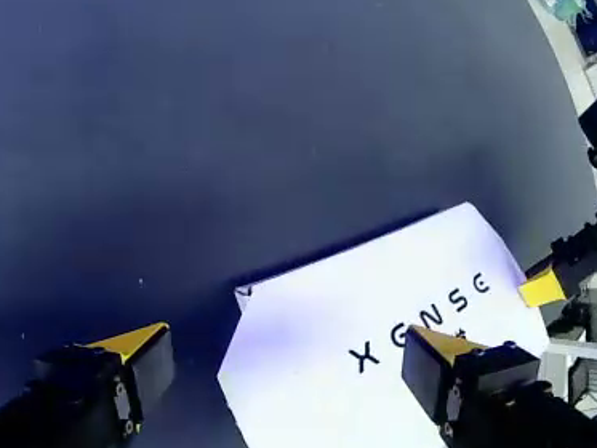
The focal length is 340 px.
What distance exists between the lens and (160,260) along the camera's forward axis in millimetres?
208

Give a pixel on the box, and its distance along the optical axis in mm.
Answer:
(367,362), 205 mm

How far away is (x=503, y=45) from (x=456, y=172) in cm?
27.3

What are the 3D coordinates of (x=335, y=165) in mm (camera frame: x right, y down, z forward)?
(29, -45, 259)

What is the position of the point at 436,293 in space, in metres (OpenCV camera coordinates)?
(0.101, 0.052, 0.230)

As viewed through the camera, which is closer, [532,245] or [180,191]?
[180,191]

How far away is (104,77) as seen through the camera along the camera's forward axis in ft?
0.67

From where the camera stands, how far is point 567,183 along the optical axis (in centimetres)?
40.5

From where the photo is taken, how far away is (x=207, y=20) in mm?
236

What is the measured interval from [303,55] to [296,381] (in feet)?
0.82

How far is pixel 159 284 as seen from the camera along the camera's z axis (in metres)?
0.21

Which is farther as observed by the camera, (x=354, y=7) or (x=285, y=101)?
(x=354, y=7)

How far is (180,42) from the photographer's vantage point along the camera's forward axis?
0.23m

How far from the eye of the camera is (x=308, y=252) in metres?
0.24

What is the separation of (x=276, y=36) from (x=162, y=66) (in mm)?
100

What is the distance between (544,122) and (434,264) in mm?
366

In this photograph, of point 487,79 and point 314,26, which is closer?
point 314,26

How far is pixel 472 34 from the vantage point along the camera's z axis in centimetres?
35.8
